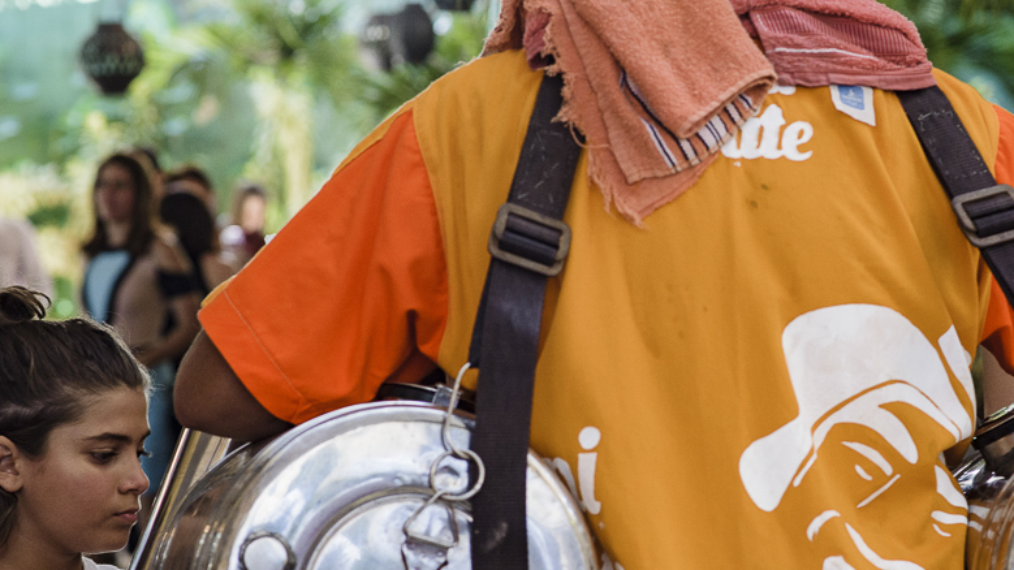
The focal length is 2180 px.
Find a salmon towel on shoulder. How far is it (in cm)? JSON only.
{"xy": [687, 42], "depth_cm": 179.5}
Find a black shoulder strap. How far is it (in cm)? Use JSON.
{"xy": [512, 413], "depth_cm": 170.6}
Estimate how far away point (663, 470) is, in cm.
176.8
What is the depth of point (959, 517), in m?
1.834
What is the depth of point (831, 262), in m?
1.783
